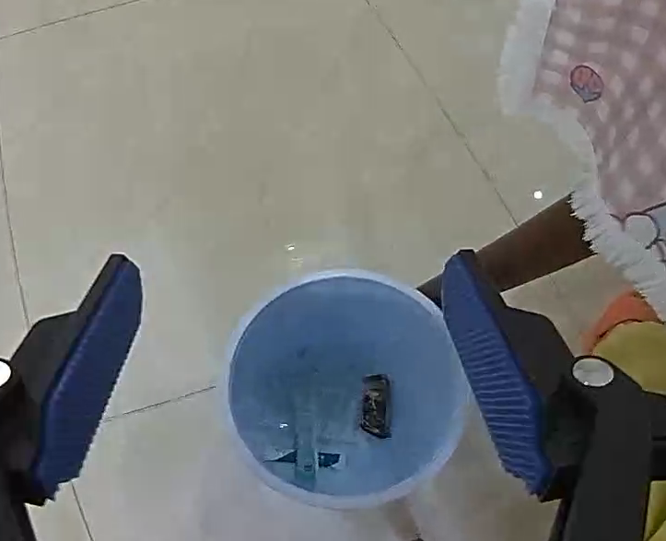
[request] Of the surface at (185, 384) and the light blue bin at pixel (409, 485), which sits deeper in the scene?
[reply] surface at (185, 384)
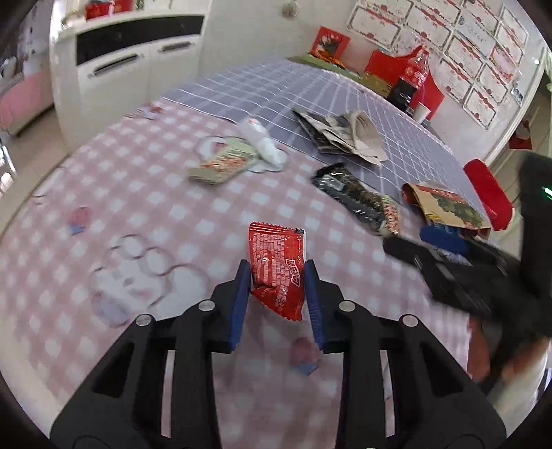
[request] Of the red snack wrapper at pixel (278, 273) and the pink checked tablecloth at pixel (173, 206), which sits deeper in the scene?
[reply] pink checked tablecloth
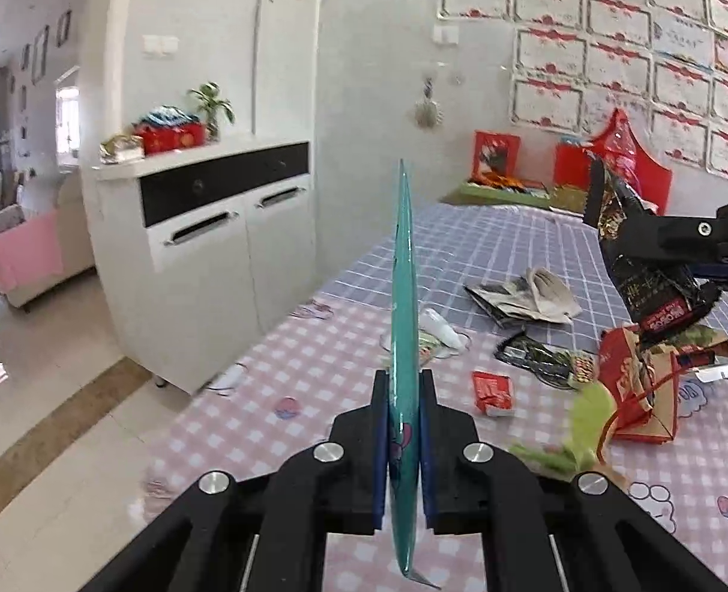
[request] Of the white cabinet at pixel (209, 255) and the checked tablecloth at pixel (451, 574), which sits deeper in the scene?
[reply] white cabinet
